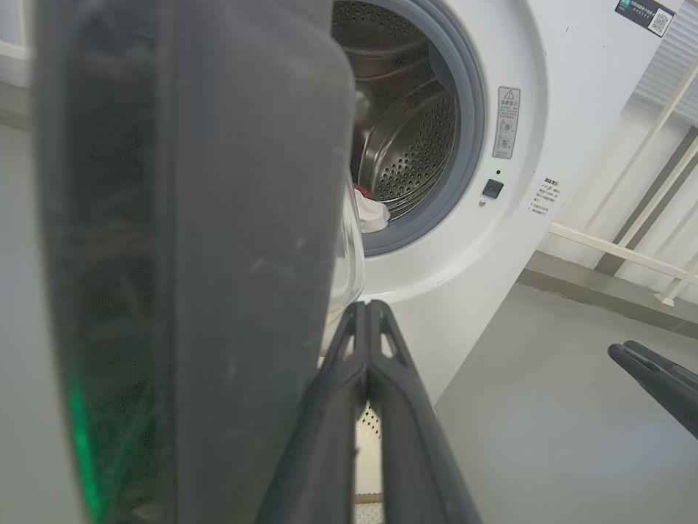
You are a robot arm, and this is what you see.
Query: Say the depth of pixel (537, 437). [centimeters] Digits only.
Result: 75.7
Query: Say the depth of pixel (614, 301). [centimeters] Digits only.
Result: 141.8
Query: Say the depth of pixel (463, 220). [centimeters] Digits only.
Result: 49.6
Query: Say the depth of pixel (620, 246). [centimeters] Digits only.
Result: 143.0
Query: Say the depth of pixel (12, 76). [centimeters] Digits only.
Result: 128.9
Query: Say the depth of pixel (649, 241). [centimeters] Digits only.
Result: 143.8
